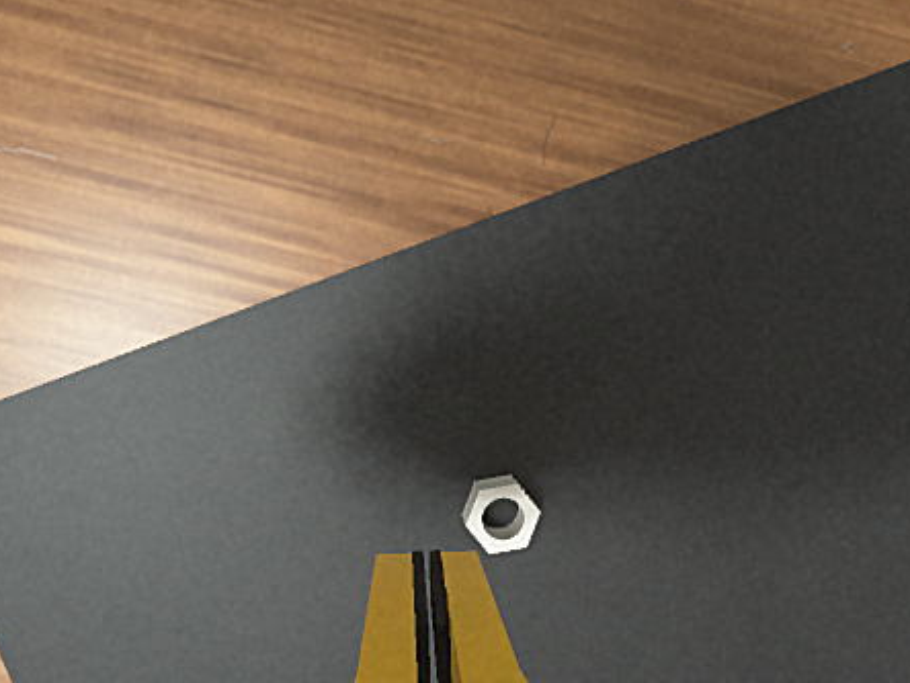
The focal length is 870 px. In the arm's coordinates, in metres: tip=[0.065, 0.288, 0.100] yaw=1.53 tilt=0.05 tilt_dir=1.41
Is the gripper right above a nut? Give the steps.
Nut: pixel (511, 532)
Going straight down, the gripper lands at: (410, 497)
Error right in the picture ≈ 0.024 m
Error up in the picture ≈ -0.008 m
Picture right, in the arm's axes = (cos(yaw), sin(yaw)) = (cos(1.53), sin(1.53)) = (0.041, 0.999)
Picture up, in the arm's axes = (-sin(yaw), cos(yaw)) = (-0.999, 0.041)
Move = error right × picture right + error up × picture up = 0.024 × (0.041, 0.999) + (-0.008) × (-0.999, 0.041) = (0.009, 0.024) m
Goal = tip + move = (0.065, 0.288) + (0.009, 0.024) = (0.074, 0.312) m
Distance to move = √(0.009² + 0.024²) = 0.026 m
Lined up (within 0.02 m)? 0.026 ≥ 0.02, so no
